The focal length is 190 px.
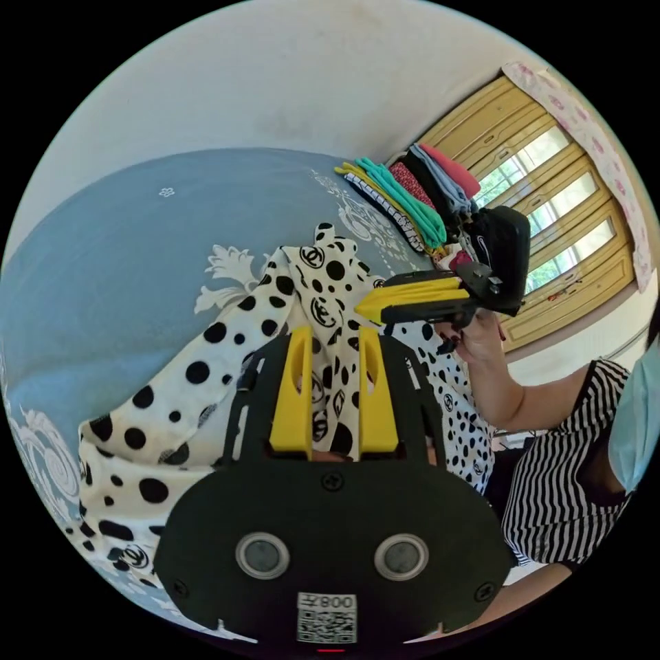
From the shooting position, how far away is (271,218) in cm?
29.4

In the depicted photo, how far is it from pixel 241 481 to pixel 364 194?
2.635ft

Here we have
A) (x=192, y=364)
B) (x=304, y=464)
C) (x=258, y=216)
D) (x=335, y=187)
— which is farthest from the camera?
(x=335, y=187)

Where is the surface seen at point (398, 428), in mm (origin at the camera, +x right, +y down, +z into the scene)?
(25, 36, 66)

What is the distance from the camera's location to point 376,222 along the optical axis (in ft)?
1.813

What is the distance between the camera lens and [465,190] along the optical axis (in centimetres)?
75.9

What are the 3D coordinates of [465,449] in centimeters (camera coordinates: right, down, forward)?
(32.6, 28.0, 35.7)

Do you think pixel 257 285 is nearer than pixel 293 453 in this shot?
No

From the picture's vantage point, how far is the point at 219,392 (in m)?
0.163

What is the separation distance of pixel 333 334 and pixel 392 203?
23.51 inches

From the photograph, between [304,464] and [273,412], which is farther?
[273,412]

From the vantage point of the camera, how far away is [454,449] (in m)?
0.333

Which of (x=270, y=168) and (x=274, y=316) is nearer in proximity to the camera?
(x=274, y=316)

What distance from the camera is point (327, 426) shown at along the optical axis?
206mm

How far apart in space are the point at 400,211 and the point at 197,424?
77.5 cm

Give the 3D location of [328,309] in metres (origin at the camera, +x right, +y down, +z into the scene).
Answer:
(-0.008, -0.038, 0.271)

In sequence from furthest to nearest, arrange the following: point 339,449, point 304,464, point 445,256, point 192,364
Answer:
point 445,256, point 339,449, point 192,364, point 304,464

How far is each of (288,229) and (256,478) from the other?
0.355 meters

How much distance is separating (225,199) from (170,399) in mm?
318

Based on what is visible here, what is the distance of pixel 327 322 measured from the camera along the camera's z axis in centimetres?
26.1

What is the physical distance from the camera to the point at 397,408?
0.073 meters

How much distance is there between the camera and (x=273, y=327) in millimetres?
217

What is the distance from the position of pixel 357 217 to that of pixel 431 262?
38.9 cm
